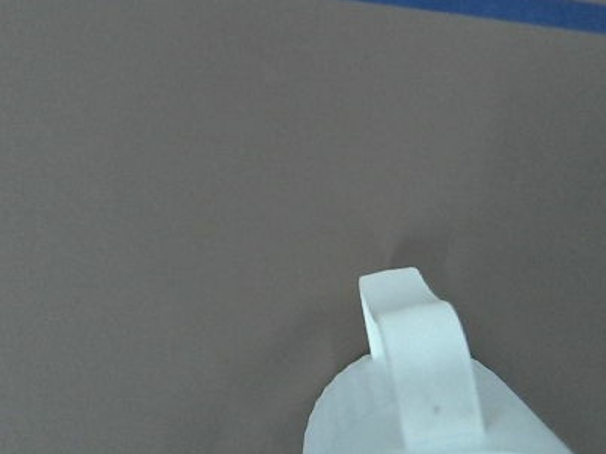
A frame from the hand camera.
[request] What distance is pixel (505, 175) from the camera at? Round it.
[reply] 24 centimetres
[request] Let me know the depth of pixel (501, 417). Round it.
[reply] 17 centimetres
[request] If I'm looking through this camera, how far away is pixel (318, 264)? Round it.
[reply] 24 centimetres
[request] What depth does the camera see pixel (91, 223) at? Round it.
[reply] 24 centimetres
